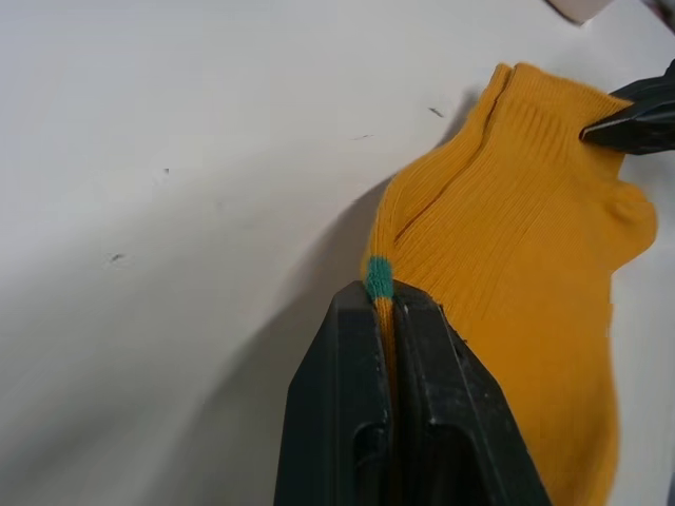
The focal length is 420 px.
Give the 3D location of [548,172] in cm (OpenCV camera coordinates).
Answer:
(8.9, -3.3, 17.4)

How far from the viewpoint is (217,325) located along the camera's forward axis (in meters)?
0.10

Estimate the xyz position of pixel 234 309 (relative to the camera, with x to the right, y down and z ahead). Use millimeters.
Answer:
(-26, 15, 104)

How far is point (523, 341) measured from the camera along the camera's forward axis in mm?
121

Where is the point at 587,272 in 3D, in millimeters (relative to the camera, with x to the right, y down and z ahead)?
(93, 8, 153)

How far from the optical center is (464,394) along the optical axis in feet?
0.20

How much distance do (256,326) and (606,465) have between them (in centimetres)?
10.6

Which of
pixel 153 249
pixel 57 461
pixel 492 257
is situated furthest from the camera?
pixel 492 257

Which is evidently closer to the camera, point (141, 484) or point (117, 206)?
point (141, 484)

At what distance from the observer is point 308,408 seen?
61 mm

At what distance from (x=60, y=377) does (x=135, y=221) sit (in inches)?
1.57

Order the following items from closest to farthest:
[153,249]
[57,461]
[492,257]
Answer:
[57,461] → [153,249] → [492,257]

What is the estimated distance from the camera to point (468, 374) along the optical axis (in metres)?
0.07

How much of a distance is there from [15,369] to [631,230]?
8.63 inches

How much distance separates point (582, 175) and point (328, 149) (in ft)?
0.39

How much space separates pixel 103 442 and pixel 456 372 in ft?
0.23

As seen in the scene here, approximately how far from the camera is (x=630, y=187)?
0.637ft

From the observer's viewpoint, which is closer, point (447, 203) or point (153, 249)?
point (153, 249)

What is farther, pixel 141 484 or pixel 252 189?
pixel 252 189

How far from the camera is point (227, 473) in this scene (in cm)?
8.6

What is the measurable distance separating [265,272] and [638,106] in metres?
0.19

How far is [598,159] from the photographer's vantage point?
0.19 m

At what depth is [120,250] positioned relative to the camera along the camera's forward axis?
99mm
